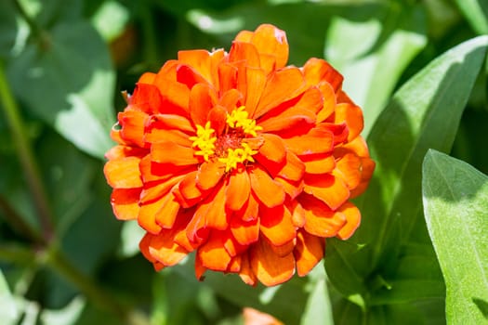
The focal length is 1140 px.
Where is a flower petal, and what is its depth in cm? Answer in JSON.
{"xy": [279, 89], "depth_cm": 29.8}
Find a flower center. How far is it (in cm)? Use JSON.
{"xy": [228, 140], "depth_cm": 30.3}
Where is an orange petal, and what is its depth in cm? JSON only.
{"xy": [293, 112], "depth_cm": 29.5}
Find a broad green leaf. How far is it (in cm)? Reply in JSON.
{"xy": [69, 84], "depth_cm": 40.5}
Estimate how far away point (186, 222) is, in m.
0.30
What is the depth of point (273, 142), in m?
0.29
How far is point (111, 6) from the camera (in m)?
0.44
